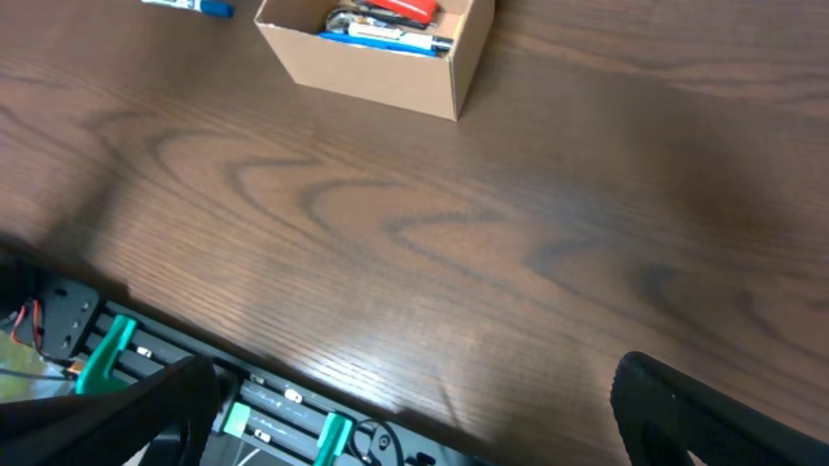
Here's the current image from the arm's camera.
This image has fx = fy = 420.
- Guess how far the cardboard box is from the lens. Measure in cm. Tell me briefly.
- Maybe 38.1 cm.
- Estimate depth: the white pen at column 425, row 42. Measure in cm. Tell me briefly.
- It's about 43.5 cm away.
